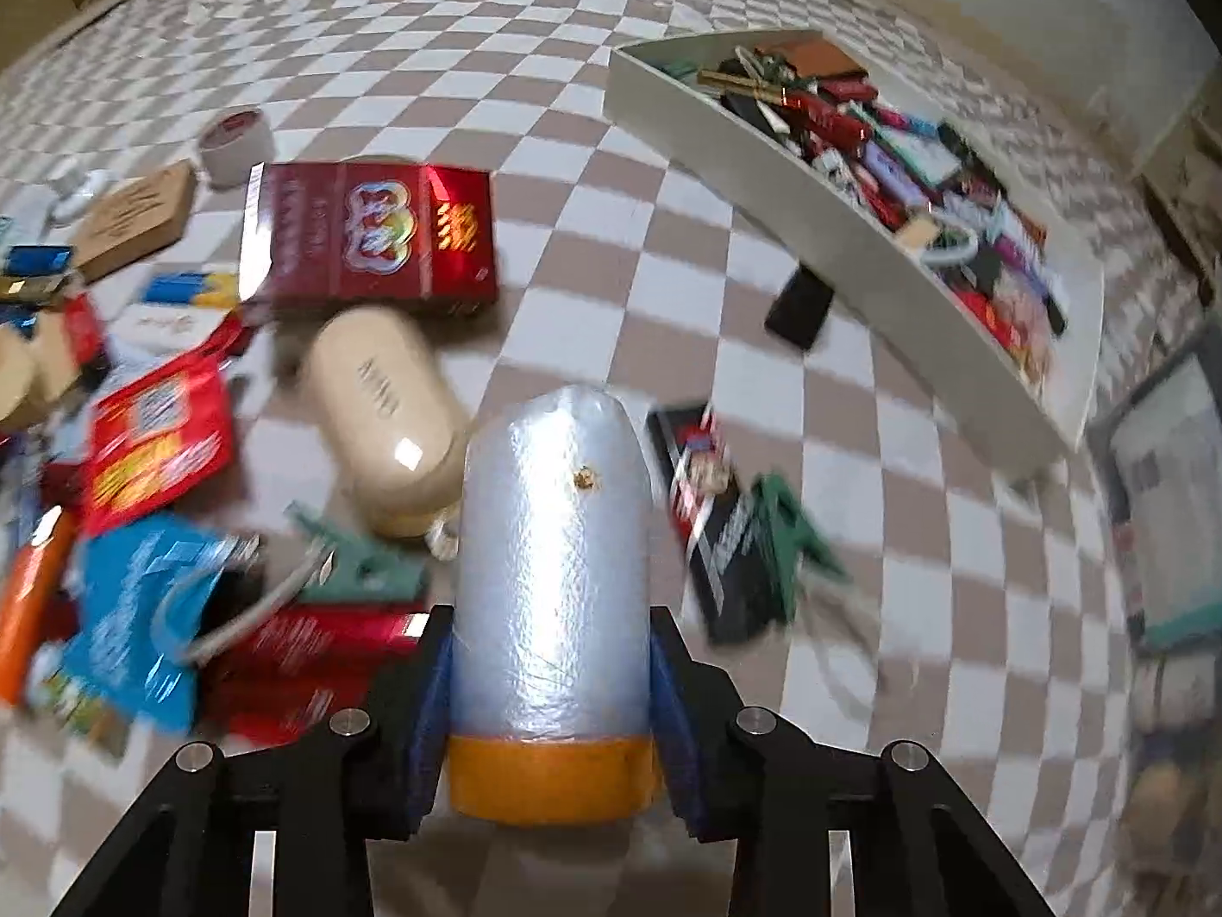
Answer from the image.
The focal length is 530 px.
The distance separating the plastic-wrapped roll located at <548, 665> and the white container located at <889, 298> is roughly 22 cm.
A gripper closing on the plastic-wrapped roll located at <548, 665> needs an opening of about 4 cm.
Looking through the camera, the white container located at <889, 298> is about 20 cm away.
